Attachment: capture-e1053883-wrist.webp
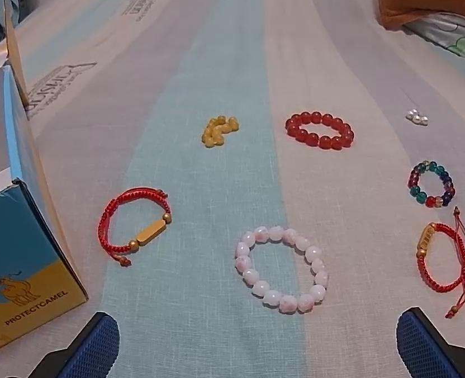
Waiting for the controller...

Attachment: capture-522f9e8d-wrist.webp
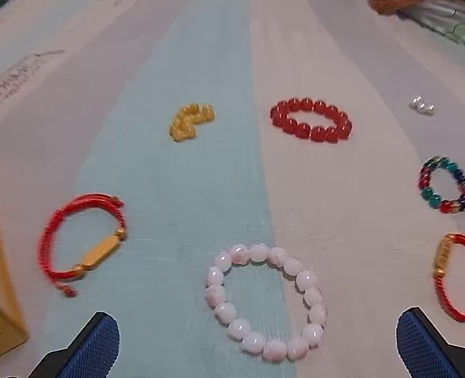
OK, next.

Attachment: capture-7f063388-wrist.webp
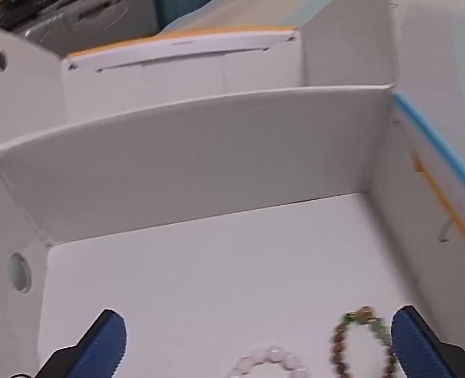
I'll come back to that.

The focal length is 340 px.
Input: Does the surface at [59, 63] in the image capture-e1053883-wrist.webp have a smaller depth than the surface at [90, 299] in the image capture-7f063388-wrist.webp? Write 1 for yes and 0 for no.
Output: 0
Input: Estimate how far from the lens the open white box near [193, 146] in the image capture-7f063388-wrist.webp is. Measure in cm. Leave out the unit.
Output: 26.1
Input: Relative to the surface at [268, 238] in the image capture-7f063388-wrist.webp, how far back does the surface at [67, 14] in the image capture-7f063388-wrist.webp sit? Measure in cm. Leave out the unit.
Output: 33.2
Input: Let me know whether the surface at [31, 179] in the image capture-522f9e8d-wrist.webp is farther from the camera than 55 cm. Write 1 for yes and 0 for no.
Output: 0
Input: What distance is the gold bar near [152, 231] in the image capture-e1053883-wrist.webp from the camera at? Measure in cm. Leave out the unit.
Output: 26.7
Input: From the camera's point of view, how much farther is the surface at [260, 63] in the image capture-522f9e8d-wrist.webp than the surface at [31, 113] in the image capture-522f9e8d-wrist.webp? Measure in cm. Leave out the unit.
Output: 9.0
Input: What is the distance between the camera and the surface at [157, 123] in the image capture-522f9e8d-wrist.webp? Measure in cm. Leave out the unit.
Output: 31.5
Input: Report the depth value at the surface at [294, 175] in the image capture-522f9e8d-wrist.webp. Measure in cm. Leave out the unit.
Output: 26.2
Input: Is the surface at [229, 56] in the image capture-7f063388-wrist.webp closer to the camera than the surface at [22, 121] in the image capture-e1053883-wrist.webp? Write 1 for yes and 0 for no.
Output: 0
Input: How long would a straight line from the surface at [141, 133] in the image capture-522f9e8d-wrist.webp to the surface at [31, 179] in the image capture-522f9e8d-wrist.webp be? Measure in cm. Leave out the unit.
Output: 10.8
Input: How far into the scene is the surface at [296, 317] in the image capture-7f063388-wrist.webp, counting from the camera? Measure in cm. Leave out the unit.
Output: 24.0
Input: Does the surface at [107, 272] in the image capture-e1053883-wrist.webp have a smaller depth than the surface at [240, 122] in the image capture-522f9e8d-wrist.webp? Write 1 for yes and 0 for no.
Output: 1
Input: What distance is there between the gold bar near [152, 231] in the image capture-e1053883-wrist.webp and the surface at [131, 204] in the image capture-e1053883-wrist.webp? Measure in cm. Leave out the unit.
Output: 4.1
